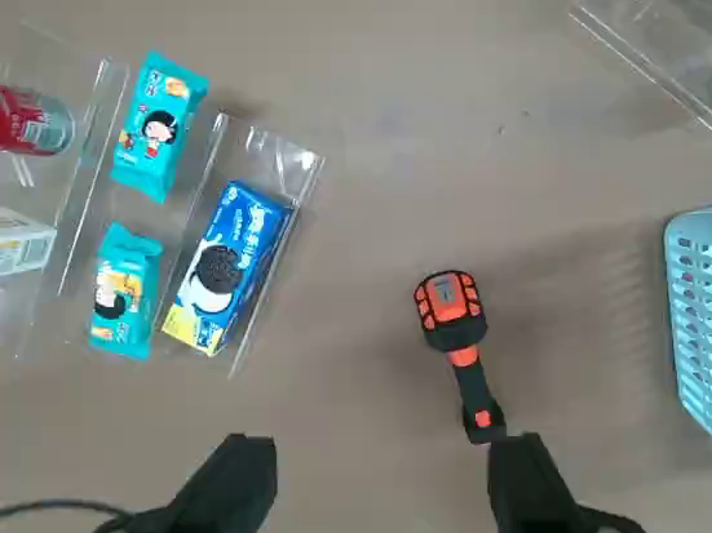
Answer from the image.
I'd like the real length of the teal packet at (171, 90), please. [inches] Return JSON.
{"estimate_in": 4.7}
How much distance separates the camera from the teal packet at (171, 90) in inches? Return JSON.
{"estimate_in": 17.3}
